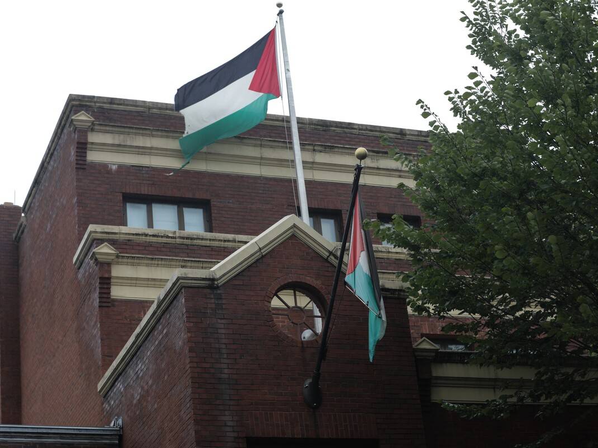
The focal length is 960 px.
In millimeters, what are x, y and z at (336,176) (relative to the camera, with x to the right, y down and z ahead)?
(972, -1226, 24962)

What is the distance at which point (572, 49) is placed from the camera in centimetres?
1454

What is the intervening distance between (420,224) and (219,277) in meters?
11.9

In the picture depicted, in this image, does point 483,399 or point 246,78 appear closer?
point 483,399

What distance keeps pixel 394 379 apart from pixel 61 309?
11120 mm

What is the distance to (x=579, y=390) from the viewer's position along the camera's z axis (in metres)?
14.3

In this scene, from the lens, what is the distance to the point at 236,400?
1363 cm

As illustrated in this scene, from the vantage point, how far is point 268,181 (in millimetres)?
24151

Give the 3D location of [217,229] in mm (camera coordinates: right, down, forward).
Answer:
(-1932, 140, 22906)

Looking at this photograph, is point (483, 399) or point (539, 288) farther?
point (483, 399)

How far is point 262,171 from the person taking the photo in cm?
2421

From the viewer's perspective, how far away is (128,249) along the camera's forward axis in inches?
826

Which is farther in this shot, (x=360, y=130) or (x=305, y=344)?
(x=360, y=130)

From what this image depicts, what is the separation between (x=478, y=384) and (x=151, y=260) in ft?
25.9

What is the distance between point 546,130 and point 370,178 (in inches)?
477

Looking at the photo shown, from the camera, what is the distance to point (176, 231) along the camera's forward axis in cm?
2148

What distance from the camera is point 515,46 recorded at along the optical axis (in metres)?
15.7

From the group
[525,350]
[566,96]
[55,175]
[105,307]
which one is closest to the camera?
[566,96]

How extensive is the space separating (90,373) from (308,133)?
8913 mm

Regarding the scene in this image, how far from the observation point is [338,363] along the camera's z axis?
1453 centimetres

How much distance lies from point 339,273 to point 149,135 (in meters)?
10.1

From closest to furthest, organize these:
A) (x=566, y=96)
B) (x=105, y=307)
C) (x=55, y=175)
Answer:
(x=566, y=96), (x=105, y=307), (x=55, y=175)

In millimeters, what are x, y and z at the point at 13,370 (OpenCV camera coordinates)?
(-7999, 4109, 26965)
